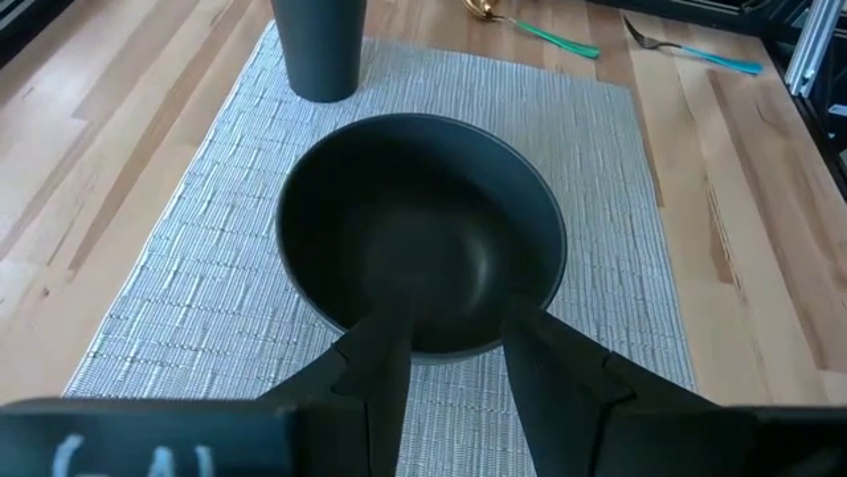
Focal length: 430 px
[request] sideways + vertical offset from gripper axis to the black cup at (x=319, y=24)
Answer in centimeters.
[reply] Move 8.7 cm left and 9.8 cm up.
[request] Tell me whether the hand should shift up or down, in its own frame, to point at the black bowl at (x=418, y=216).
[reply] The gripper should go down.
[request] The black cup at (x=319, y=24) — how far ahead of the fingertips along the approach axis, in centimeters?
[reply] 24.0 cm from the fingertips.
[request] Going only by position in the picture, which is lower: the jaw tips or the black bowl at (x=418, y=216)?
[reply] The jaw tips are lower in the picture.
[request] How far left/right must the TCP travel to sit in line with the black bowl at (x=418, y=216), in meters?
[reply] Approximately 0.016 m left.
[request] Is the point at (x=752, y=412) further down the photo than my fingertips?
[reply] Yes.
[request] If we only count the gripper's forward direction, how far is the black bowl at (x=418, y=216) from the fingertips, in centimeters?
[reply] Close to 18.8 cm.
